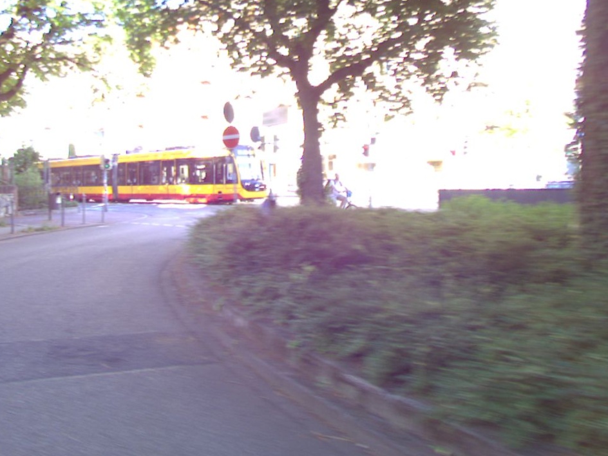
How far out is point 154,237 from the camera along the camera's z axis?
60.5 feet

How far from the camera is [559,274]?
5.77 meters

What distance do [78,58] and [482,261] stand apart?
68.6 ft

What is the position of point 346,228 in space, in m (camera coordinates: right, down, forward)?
(0.48, 0.00, 7.66)

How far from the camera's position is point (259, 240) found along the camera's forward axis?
6.92 metres

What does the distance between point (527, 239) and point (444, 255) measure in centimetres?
81

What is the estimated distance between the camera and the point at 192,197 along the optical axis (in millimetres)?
37685

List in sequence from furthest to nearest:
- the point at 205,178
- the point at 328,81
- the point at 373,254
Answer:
the point at 205,178 → the point at 328,81 → the point at 373,254

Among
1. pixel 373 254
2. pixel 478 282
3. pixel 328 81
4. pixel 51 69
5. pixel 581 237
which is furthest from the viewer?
pixel 51 69

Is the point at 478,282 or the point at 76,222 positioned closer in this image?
the point at 478,282

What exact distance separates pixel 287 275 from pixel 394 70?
351 inches

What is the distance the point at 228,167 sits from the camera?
37.8 m

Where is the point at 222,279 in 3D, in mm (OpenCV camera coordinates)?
(-1065, 641, 8283)

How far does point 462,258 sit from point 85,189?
1719 inches

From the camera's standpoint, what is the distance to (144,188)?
4096cm

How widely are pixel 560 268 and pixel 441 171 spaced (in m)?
45.7

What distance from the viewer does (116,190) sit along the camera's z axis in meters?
43.4

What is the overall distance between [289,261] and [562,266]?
2.51 m

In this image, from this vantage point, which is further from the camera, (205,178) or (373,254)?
(205,178)

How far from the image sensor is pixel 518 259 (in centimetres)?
612

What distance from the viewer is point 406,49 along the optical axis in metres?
13.0

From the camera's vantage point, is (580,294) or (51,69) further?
(51,69)

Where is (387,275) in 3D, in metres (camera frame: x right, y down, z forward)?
(0.77, 0.43, 6.30)
